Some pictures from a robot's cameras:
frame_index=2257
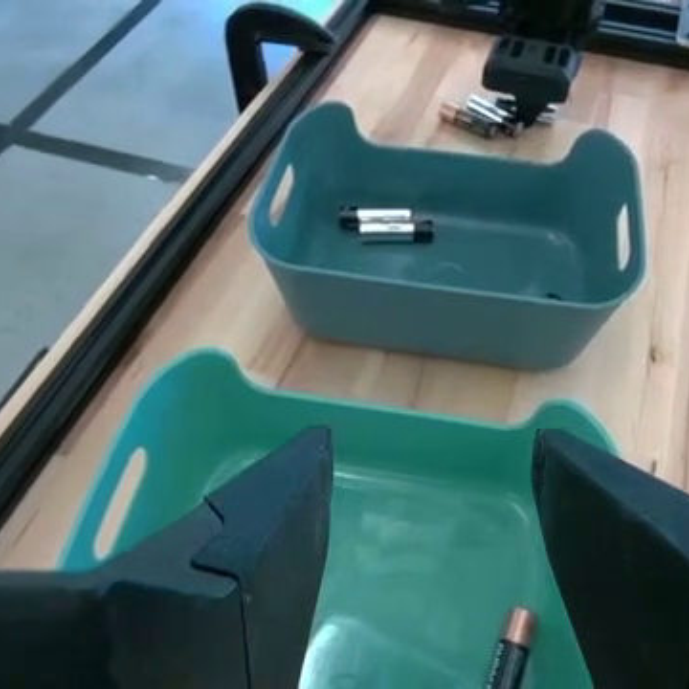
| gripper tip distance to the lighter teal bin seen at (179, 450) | 21.3cm. |
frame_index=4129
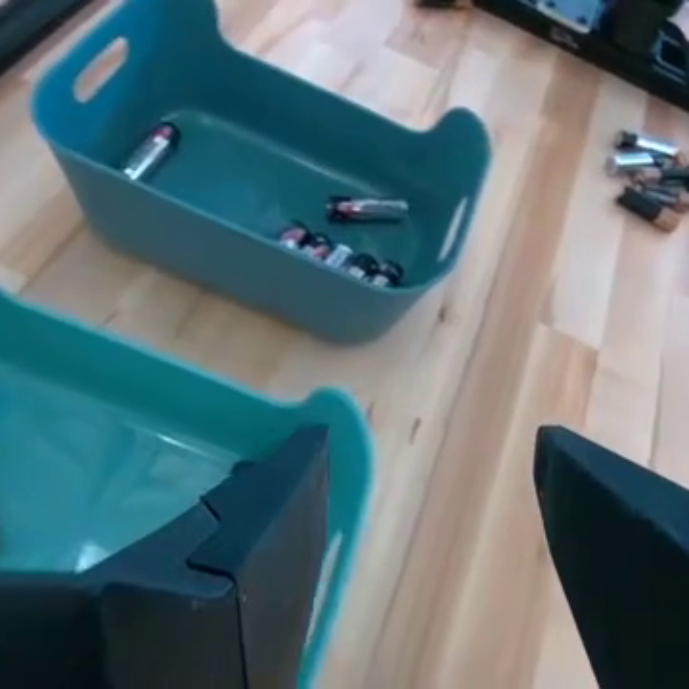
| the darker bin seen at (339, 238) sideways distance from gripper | Left 3.6cm. |
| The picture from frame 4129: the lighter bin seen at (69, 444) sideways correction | Left 15.1cm. |
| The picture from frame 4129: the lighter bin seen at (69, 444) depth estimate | 27.7cm. |
